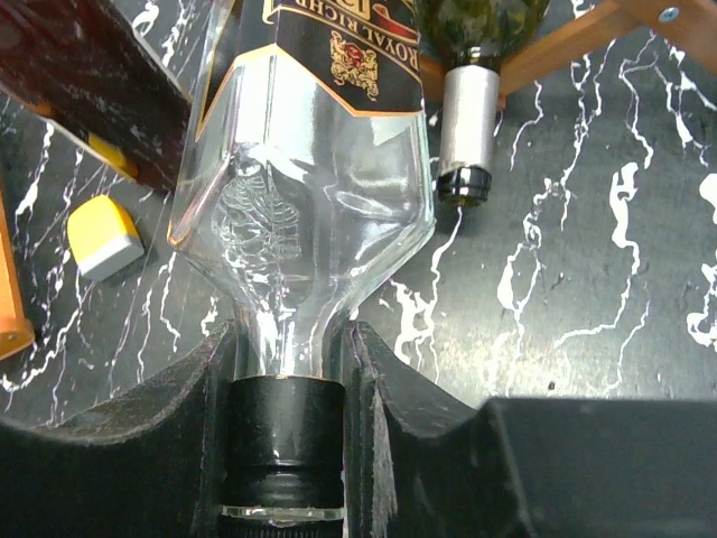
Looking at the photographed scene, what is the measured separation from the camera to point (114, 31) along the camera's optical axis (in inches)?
9.60

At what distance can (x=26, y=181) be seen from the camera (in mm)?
378

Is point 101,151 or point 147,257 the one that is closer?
point 101,151

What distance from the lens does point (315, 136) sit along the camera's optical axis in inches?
4.75

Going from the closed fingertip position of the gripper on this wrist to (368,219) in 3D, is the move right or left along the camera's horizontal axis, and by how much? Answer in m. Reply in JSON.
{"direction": "right", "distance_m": 0.022}

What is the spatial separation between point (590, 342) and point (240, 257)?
23.0 centimetres

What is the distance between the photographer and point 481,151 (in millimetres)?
257

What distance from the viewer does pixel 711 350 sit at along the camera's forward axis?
10.63 inches

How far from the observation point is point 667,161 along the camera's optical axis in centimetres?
29.9

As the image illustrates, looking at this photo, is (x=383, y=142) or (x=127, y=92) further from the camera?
(x=127, y=92)

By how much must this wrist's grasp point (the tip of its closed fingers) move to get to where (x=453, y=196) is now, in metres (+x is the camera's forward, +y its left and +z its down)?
(0.114, -0.069, -0.057)

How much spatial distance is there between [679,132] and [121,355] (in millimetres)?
383

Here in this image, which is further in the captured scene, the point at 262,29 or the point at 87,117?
the point at 87,117

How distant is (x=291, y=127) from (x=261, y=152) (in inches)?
0.43

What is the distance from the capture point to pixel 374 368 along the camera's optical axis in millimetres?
101

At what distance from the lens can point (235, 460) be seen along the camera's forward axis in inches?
4.24

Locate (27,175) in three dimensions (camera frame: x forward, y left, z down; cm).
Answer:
(38.0, 27.5, -7.8)

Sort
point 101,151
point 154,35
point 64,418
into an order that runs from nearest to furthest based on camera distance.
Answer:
point 101,151
point 64,418
point 154,35

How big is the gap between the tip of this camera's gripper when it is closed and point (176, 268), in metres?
0.217

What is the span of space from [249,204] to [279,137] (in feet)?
0.058

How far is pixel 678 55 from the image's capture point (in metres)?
0.315

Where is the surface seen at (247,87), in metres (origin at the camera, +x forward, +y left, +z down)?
(0.119, 0.028, -0.045)

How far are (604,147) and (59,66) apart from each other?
12.19 inches

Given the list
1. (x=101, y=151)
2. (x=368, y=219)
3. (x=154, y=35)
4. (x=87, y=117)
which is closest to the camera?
(x=368, y=219)

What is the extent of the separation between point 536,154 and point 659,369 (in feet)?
0.465

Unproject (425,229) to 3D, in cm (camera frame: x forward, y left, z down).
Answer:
(13.9, -1.8, -1.1)

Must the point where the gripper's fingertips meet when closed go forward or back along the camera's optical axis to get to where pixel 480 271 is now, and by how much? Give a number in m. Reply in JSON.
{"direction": "forward", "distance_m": 0.152}
